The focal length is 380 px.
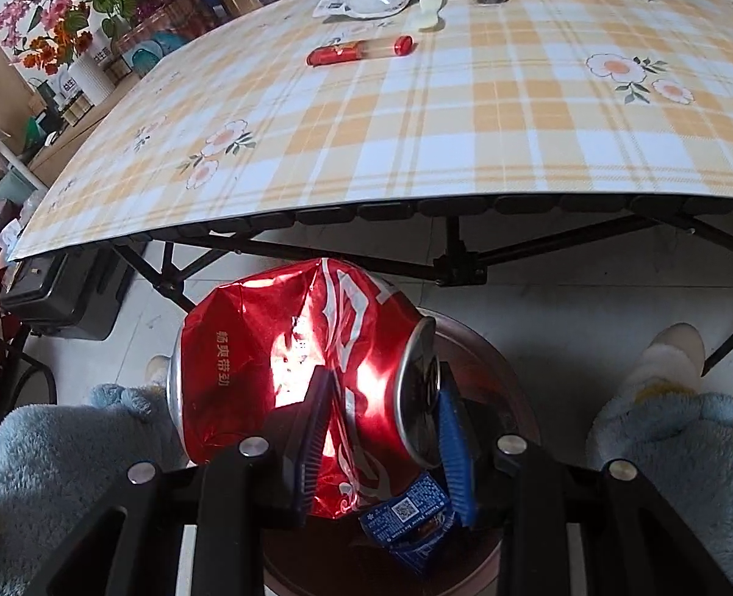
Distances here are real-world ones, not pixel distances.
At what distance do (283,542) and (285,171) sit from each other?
0.977 feet

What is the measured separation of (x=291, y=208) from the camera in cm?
17.3

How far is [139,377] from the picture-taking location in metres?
0.850

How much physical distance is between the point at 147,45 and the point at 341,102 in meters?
0.820

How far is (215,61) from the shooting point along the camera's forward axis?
39.3 centimetres

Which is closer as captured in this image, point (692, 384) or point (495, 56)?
point (495, 56)

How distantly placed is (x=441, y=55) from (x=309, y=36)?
0.181 metres

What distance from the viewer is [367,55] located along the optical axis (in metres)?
0.239

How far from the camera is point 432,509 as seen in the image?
29.9 centimetres

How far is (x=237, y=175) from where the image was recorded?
8.12 inches

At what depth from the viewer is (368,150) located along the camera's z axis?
17.6cm

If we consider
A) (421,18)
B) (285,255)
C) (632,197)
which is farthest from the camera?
(285,255)

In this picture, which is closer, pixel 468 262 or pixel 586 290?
pixel 468 262

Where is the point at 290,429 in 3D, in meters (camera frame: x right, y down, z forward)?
(-0.019, 0.032, 0.087)

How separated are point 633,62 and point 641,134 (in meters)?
0.085

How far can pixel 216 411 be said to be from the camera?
0.402ft

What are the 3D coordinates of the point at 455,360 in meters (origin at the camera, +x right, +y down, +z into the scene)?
(0.075, 0.053, 0.308)
